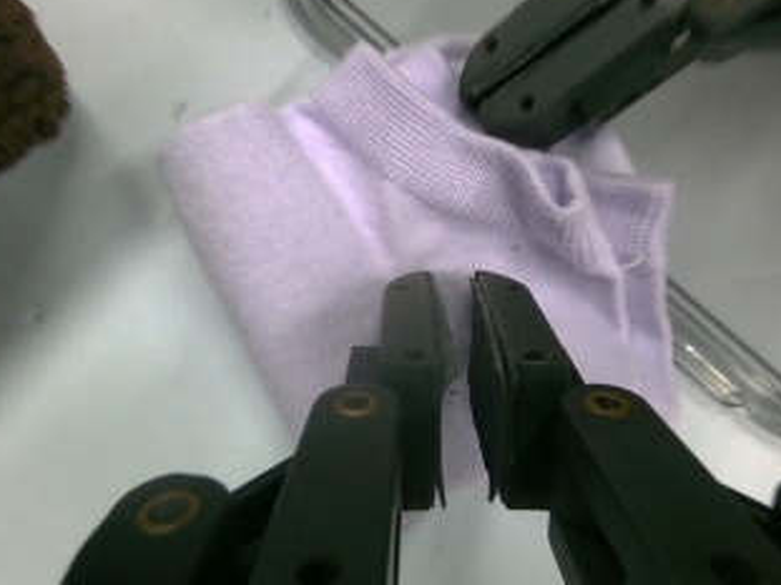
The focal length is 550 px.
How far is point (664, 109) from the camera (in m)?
0.158
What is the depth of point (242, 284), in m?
0.089
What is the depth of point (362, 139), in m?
0.097
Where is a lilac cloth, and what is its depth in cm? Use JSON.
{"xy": [345, 189], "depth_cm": 9.6}
